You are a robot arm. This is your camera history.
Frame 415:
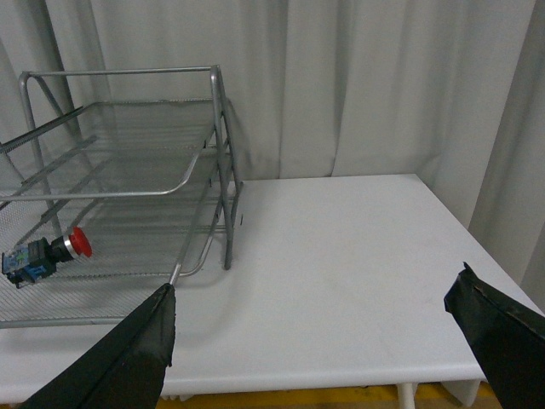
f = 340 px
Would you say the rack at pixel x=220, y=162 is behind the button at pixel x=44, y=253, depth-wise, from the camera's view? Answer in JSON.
{"answer": true}

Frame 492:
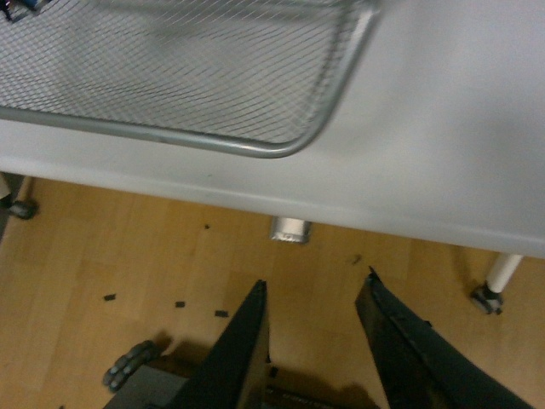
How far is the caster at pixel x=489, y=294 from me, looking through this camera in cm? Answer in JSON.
{"answer_cm": 83}

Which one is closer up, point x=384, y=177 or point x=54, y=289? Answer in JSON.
{"answer": "point x=384, y=177"}

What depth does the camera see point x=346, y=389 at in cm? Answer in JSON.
{"answer_cm": 88}

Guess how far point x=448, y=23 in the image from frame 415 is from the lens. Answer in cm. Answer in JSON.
{"answer_cm": 59}

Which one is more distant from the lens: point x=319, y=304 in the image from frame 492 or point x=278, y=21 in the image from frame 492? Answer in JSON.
{"answer": "point x=319, y=304 in the image from frame 492"}

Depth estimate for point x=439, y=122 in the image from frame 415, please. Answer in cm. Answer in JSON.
{"answer_cm": 69}

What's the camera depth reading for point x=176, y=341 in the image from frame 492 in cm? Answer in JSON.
{"answer_cm": 99}

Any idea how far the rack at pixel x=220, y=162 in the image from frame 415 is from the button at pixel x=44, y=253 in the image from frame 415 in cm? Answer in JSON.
{"answer_cm": 25}

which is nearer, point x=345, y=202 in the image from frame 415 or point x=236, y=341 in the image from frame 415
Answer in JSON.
{"answer": "point x=236, y=341 in the image from frame 415"}

